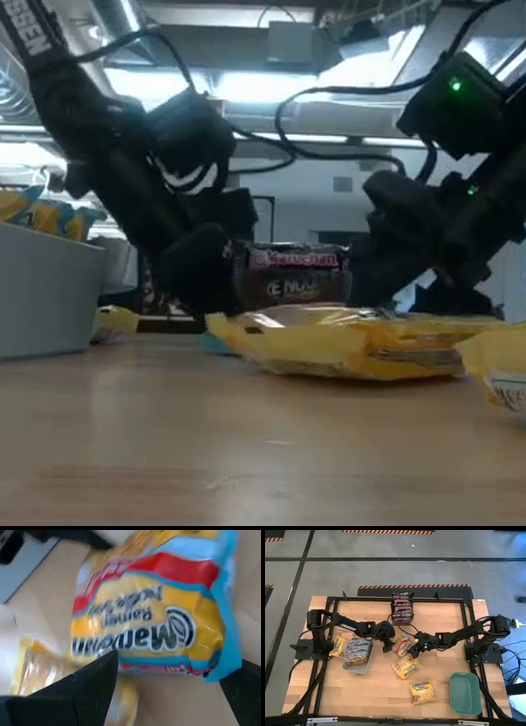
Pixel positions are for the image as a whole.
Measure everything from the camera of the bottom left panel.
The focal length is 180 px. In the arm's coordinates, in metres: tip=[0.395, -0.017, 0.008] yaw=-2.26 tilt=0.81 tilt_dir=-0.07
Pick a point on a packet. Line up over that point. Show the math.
Packet: pixel (148, 623)
Spot straight below the gripper: (171, 658)
Error right in the image ≈ -0.001 m
Error up in the image ≈ 0.015 m
Image right, in the arm's axes = (cos(yaw), sin(yaw)) = (cos(-2.26), sin(-2.26)) = (-0.636, -0.772)
Image up, in the arm's axes = (-sin(yaw), cos(yaw)) = (0.772, -0.636)
Move = error right × image right + error up × image up = -0.001 × (-0.636, -0.772) + 0.015 × (0.772, -0.636) = (0.012, -0.009) m
Target = tip + move = (0.395, -0.017) + (0.012, -0.009) = (0.407, -0.026) m
Distance to move = √(0.012² + (-0.009)²) = 0.015 m
Already lined up (within 0.02 m)? 0.015 < 0.02, so yes
